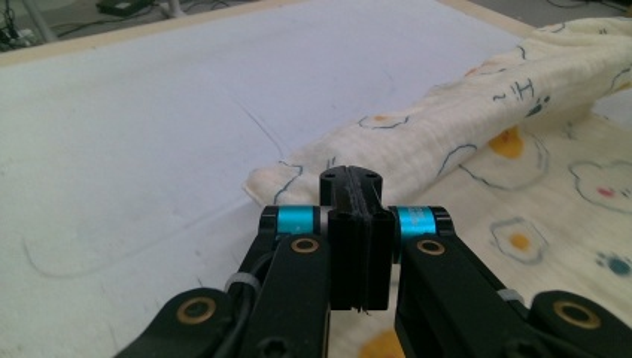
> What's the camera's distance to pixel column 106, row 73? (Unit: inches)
About 10.5 in.
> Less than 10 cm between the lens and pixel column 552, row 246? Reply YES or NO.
NO.
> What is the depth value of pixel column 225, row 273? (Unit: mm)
About 157 mm.
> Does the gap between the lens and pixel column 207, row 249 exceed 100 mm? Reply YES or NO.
YES.
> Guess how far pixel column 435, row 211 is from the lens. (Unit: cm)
About 8.7 cm.
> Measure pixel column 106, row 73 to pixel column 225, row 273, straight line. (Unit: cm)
About 21.6 cm.
